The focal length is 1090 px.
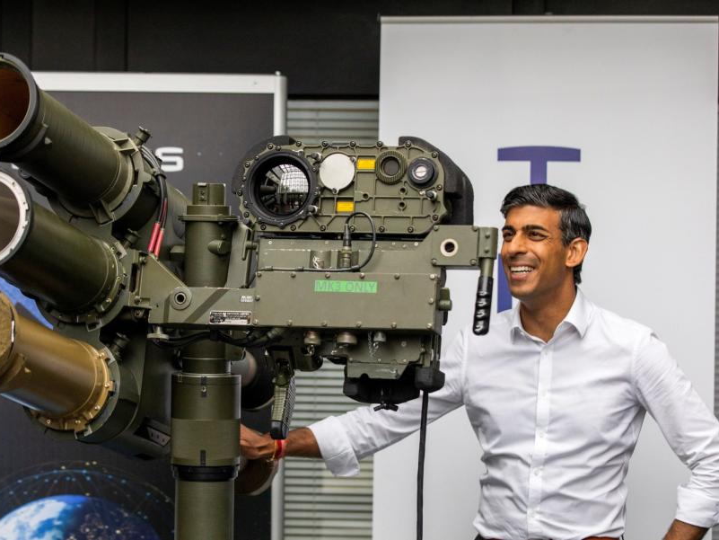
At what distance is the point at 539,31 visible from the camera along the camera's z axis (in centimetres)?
379

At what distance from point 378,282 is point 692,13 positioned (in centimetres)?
259

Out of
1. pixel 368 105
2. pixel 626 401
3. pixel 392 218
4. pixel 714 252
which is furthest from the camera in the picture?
pixel 368 105

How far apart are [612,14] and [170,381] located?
8.03 feet

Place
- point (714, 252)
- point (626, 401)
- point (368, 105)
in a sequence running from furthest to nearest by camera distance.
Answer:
point (368, 105) > point (714, 252) > point (626, 401)

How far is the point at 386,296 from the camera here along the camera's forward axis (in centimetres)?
228

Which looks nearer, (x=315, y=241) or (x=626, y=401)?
(x=315, y=241)

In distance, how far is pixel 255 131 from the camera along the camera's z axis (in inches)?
150

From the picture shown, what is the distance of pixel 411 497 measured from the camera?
12.3 ft

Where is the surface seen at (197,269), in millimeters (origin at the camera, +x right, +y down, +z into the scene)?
(-378, -2, 2550)

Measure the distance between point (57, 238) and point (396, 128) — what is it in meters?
1.74

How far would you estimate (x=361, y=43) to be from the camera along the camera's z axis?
14.3 ft

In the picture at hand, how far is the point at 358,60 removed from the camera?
4.36 m

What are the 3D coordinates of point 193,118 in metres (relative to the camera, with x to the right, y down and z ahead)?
(-0.58, -0.53, 3.82)

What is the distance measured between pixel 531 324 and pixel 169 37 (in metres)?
2.05

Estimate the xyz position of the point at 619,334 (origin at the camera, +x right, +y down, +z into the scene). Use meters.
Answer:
(0.73, 0.18, 3.09)

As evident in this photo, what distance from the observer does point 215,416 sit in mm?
2557

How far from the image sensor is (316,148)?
240 cm

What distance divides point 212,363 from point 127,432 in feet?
0.83

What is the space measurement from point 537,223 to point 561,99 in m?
0.86

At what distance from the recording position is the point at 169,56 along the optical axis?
14.3ft

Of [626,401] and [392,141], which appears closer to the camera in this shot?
[626,401]

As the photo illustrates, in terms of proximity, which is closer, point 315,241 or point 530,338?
point 315,241
